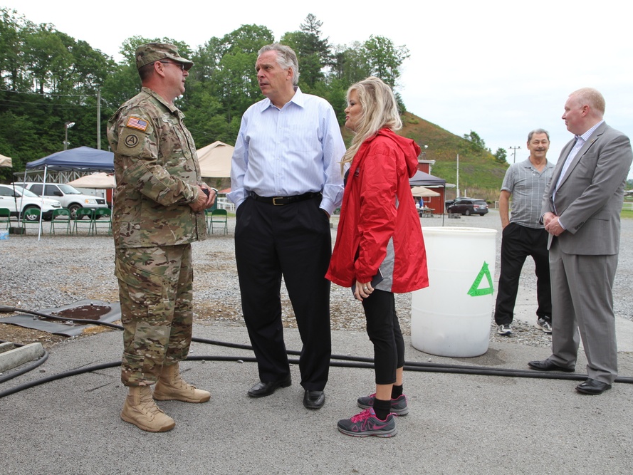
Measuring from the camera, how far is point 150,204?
2.95m

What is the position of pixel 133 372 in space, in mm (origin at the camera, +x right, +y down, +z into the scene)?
(-995, 735, 2910)

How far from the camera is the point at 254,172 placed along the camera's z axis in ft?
11.0

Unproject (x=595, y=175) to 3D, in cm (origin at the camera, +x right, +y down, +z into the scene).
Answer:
(190, -42, 372)

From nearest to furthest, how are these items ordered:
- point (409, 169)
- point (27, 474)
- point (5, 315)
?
point (27, 474), point (409, 169), point (5, 315)

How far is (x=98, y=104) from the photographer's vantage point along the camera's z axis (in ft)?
156

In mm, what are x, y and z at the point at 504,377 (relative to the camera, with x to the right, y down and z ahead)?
(1328, 992, 3850)

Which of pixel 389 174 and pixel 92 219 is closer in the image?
pixel 389 174

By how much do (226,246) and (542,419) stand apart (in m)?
11.5

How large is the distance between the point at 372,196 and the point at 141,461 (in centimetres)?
168

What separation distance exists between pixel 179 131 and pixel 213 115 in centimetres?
7326

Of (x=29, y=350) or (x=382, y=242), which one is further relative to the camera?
(x=29, y=350)

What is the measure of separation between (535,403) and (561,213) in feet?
4.71

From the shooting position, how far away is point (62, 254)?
1115 cm

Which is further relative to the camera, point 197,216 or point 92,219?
point 92,219

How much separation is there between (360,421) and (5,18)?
77.1 meters

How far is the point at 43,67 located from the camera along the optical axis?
223 feet

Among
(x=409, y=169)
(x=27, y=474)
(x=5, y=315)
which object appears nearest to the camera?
(x=27, y=474)

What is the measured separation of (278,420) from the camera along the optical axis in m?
3.05

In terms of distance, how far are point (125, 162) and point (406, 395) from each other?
2.22m

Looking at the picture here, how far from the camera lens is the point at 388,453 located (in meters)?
2.67

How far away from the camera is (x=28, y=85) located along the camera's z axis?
66.0 m

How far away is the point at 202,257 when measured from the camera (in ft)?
37.4
